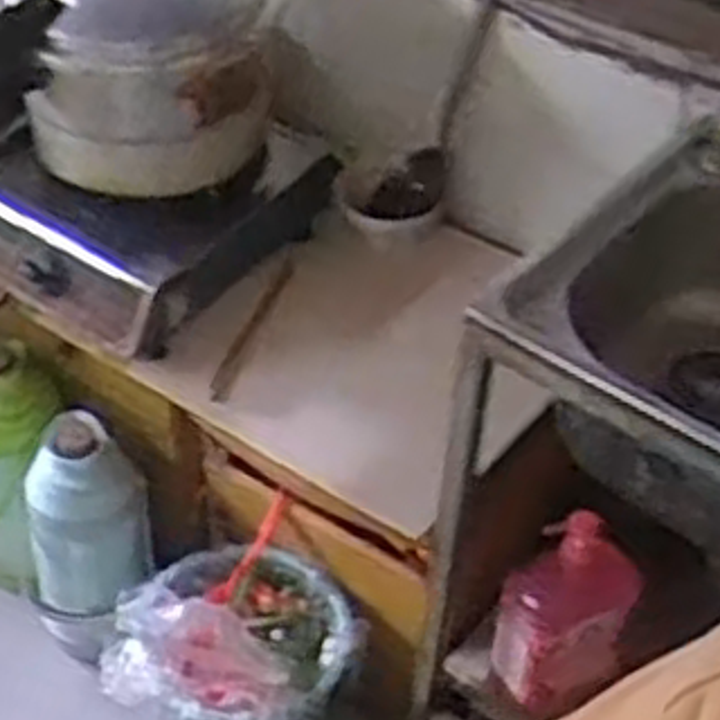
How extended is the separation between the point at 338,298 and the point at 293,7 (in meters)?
0.350

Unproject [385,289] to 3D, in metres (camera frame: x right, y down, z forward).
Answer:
(0.031, -0.088, 1.735)

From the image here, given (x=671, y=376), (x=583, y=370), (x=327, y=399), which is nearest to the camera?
(x=583, y=370)

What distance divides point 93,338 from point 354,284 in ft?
1.141

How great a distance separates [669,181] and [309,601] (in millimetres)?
650

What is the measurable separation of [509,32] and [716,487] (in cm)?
65.6

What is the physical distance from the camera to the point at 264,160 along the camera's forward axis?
1.673m

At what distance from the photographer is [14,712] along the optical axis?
191.8 cm

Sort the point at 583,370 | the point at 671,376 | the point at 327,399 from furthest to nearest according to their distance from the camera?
the point at 327,399 > the point at 671,376 > the point at 583,370

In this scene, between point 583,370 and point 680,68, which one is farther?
point 680,68

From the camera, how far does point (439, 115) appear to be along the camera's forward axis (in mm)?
1674

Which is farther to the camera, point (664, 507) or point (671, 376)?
point (671, 376)

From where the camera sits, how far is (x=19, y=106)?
148.7 centimetres

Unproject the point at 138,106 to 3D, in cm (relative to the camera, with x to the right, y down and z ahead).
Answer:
(-23.1, -26.3, 143.4)

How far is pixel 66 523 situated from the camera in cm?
168.0

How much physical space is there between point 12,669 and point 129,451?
42.0 centimetres

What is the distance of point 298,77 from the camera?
1712 millimetres

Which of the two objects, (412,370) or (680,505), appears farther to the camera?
(412,370)

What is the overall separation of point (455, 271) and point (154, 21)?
1.680 feet

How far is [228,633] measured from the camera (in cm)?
153.9

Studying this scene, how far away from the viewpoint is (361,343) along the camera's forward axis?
170.1cm

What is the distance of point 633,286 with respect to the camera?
1.407 m

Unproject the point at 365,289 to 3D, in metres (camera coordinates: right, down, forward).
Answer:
(0.006, -0.088, 1.731)
